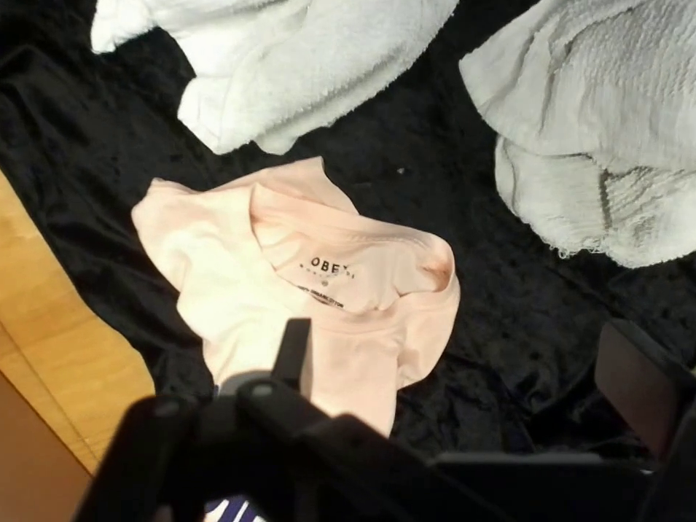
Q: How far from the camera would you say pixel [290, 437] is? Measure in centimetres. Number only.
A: 9.5
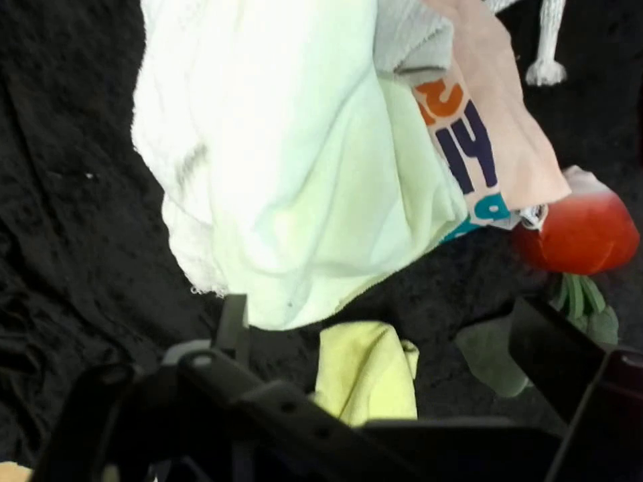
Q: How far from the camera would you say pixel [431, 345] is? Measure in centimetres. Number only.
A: 44.6
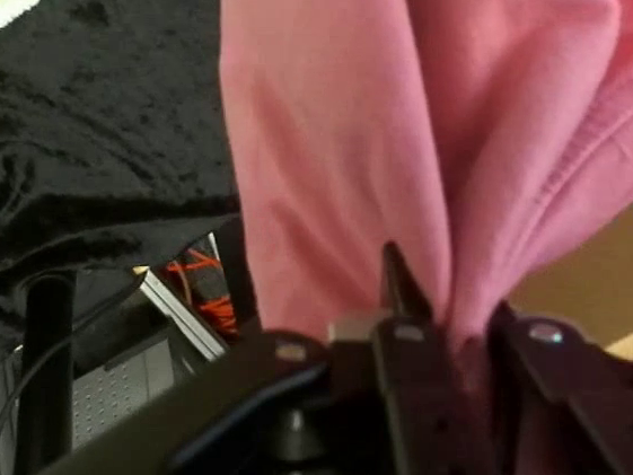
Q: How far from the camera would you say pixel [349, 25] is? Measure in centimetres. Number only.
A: 15.9
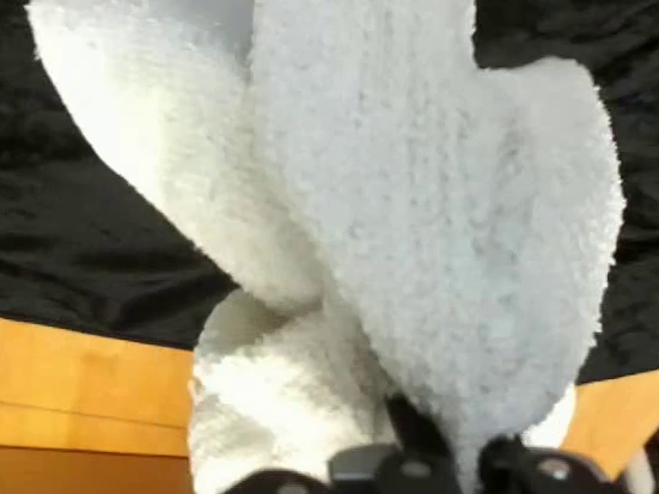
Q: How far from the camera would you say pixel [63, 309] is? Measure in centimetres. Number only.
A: 49.9
